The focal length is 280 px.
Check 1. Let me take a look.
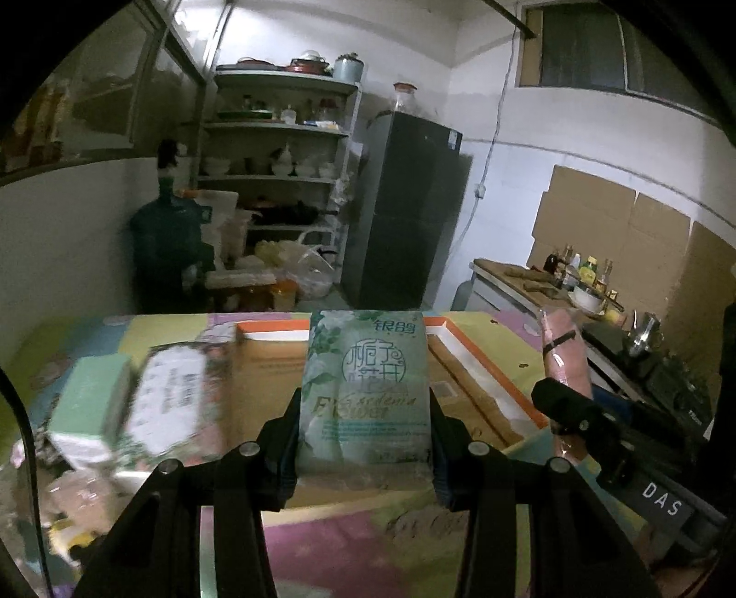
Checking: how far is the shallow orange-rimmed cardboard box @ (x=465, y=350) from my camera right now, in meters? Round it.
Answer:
0.38 m
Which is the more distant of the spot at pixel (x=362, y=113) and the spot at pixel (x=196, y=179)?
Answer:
The spot at pixel (x=362, y=113)
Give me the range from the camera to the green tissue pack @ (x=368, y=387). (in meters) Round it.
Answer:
0.10 m
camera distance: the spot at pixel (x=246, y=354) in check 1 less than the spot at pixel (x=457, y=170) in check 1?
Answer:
Yes
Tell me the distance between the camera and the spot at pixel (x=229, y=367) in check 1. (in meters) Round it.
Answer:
0.23 m
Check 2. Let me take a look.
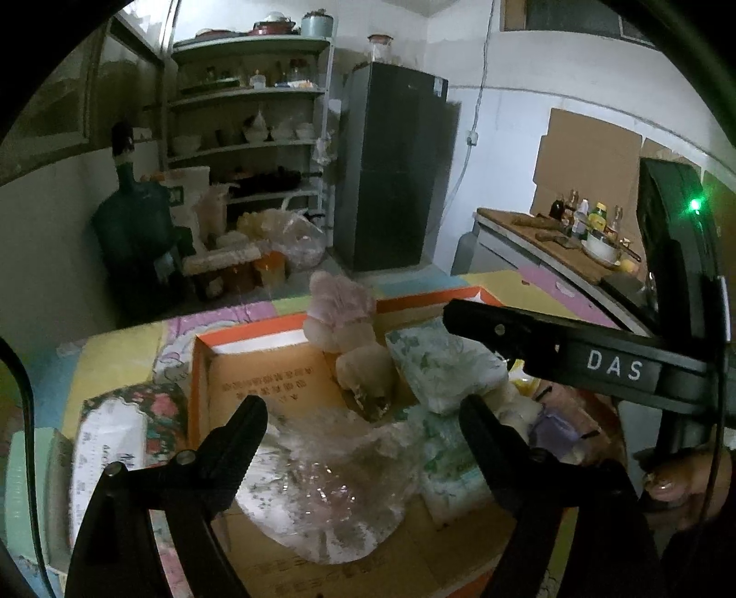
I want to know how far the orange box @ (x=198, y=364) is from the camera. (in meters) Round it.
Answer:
0.19 m
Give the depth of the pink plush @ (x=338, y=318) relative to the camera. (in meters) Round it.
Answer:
0.20 m
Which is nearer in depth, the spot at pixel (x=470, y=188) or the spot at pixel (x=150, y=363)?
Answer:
The spot at pixel (x=150, y=363)
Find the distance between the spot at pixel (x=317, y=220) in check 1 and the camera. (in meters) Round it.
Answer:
1.97 m
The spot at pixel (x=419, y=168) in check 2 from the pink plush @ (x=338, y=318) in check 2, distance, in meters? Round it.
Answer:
1.88 m
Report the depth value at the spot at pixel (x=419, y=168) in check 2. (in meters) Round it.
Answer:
1.71 m
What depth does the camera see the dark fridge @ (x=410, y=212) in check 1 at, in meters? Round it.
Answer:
1.87 m
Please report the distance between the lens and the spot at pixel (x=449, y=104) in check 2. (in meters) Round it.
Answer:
1.57 m
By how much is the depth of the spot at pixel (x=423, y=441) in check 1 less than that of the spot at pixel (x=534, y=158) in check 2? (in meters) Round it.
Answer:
1.09 m
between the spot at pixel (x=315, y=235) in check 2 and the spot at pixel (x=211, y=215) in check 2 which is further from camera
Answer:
The spot at pixel (x=211, y=215) in check 2
